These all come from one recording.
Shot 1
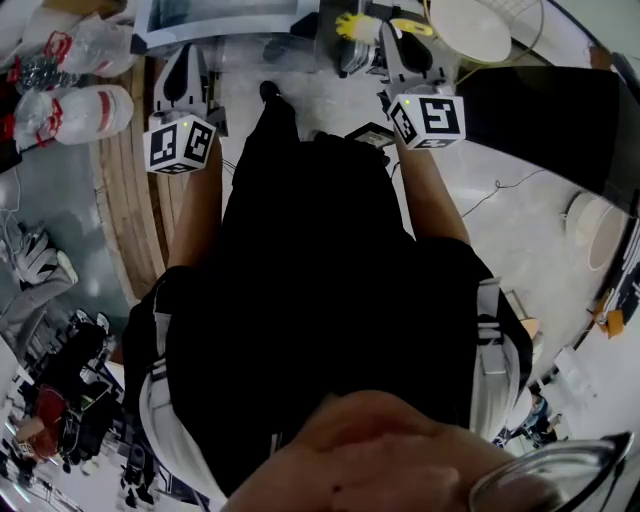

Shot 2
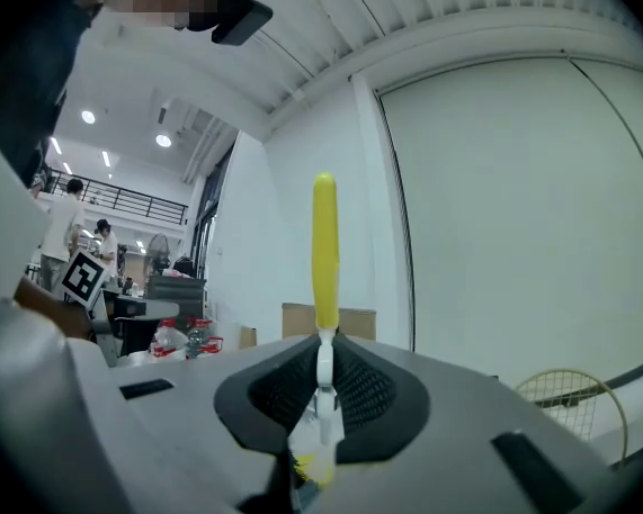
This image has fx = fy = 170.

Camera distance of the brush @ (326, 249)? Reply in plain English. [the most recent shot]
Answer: The camera is 0.3 feet from the brush @ (326, 249).
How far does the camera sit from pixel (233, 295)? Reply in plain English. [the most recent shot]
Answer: The camera is 5.2 feet from pixel (233, 295).
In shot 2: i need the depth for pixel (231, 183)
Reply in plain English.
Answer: Approximately 7.3 feet.
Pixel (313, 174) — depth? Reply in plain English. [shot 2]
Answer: I'd say 3.6 feet.
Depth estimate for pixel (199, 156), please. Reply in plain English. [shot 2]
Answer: The camera is 15.0 feet from pixel (199, 156).
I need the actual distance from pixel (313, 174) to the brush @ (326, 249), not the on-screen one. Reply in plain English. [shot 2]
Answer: 3.7 feet or so.
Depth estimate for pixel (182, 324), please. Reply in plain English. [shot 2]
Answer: Approximately 3.9 feet.
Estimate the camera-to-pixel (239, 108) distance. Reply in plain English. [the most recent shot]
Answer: 4.5 feet from the camera.
